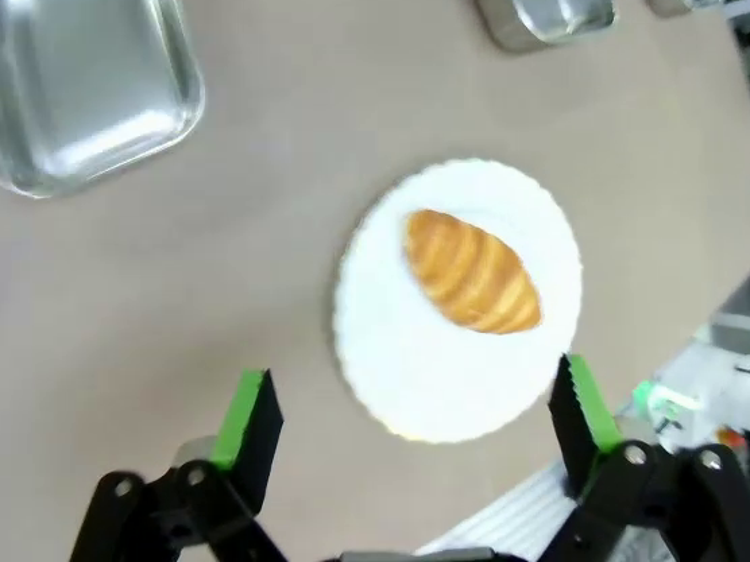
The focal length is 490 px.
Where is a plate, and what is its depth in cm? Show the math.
Position in the image: (439, 380)
Endpoints: (438, 443), (476, 160)
Apparent size = √((476 - 438)² + (443 - 160)²) = 286 px
Actual size ≈ 22.3 cm
Depth = focal length · actual size / apparent size = 490 · 22.3 / 286 = 38.2 cm
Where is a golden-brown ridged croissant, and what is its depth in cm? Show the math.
Position in the image: (472, 275)
Endpoints: (437, 307), (502, 241)
Apparent size = √((502 - 437)² + (307 - 241)²) = 93 px
Actual size ≈ 6.7 cm
Depth = focal length · actual size / apparent size = 490 · 6.7 / 93 = 35.3 cm
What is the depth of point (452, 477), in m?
0.389
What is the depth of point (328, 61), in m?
0.332
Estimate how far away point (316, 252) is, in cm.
33.5
